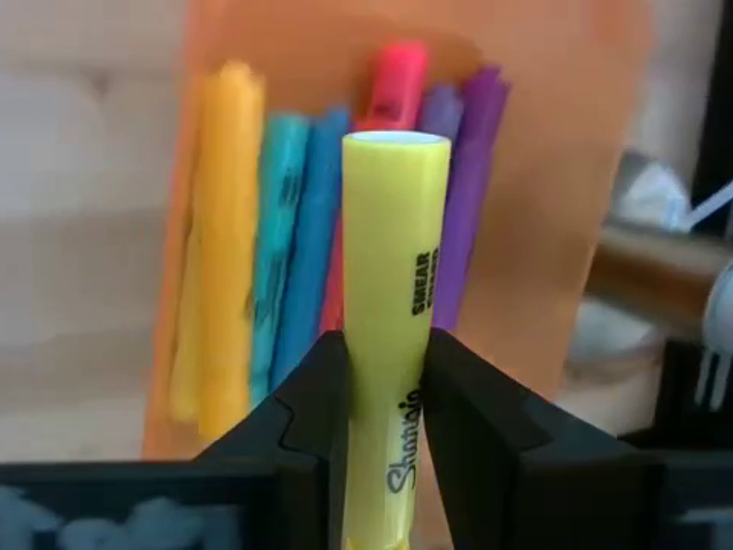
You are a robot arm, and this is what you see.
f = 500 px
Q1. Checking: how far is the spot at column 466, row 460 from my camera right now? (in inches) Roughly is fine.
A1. 3 inches

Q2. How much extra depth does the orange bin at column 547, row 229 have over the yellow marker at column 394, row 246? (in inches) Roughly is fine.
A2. 6 inches

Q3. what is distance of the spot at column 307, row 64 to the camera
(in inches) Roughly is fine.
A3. 7 inches

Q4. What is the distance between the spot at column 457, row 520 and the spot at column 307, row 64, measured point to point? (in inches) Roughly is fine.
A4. 6 inches

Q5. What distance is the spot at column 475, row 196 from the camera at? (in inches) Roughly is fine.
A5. 8 inches

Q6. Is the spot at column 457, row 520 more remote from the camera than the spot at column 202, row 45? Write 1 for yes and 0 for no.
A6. 0

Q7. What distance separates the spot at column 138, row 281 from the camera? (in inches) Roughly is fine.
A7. 7 inches

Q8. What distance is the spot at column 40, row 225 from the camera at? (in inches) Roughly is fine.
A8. 6 inches

